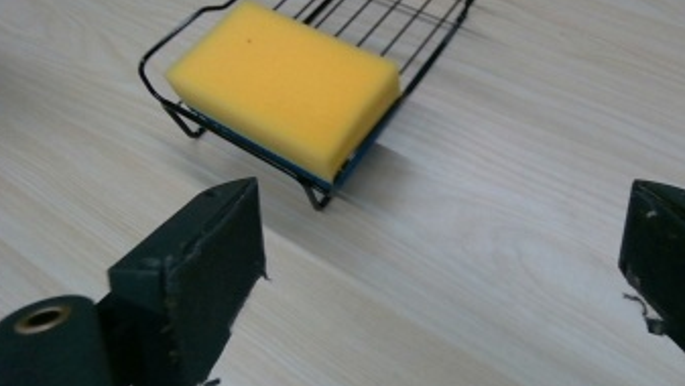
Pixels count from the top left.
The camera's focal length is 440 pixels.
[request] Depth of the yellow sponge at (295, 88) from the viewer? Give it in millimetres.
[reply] 231
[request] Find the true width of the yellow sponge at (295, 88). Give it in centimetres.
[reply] 7.2
